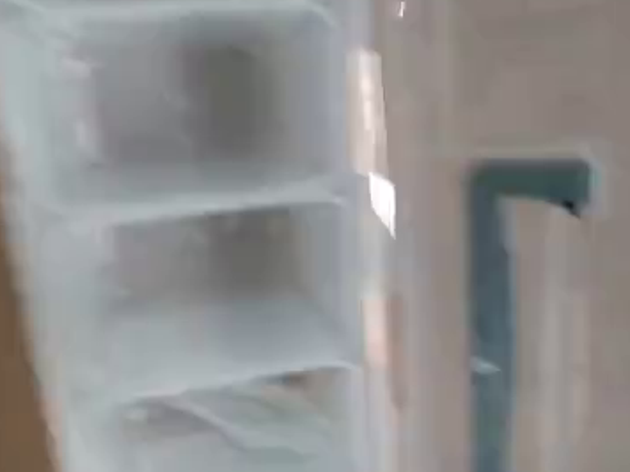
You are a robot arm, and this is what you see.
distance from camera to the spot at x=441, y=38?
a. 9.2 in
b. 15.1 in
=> a
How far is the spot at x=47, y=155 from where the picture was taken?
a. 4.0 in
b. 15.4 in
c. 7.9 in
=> c
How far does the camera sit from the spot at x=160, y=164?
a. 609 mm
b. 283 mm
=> b
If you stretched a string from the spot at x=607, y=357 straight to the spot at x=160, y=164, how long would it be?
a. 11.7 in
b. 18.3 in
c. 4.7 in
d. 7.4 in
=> d
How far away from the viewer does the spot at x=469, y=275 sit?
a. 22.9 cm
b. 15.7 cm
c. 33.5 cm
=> a
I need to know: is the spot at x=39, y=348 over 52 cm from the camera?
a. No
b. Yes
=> a
